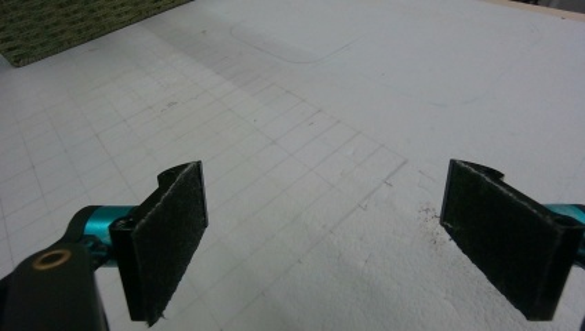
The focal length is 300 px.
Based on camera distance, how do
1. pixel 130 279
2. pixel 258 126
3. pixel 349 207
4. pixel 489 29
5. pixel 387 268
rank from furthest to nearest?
pixel 489 29 > pixel 258 126 > pixel 349 207 > pixel 387 268 > pixel 130 279

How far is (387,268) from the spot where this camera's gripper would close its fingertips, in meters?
0.067

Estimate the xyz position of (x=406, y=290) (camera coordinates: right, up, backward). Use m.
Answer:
(0.053, -0.058, -0.138)

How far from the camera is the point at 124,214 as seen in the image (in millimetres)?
72

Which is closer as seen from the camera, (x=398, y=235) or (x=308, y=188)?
(x=398, y=235)

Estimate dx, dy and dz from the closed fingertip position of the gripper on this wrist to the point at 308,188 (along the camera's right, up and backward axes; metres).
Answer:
(0.001, -0.008, -0.073)

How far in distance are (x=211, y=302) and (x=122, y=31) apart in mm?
391

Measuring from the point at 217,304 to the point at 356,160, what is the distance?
0.117 m

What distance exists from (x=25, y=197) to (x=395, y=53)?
31.8 cm

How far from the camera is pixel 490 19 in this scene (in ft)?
0.998

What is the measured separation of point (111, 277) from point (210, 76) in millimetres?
195

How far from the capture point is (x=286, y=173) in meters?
0.195

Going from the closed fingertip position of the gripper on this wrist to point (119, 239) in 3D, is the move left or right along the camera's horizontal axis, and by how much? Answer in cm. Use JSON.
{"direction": "left", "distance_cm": 4.5}

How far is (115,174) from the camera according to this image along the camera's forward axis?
0.695 ft

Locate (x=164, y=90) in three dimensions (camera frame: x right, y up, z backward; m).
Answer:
(-0.119, 0.070, -0.280)

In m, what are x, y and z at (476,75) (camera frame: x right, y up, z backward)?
(0.151, 0.074, -0.244)

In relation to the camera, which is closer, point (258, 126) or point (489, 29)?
point (258, 126)

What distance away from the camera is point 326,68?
27.6 cm

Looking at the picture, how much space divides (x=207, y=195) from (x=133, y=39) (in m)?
0.287

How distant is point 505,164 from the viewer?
18.0 cm

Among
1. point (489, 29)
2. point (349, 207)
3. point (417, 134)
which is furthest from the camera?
point (489, 29)

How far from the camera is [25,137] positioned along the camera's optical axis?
0.253 metres

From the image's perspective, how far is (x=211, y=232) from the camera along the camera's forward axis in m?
0.171

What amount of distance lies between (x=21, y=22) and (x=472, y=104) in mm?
459

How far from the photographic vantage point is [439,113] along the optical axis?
0.218 metres

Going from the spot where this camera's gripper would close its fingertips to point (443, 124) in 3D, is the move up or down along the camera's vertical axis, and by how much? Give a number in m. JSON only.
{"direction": "up", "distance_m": 0.035}

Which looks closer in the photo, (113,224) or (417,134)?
(113,224)
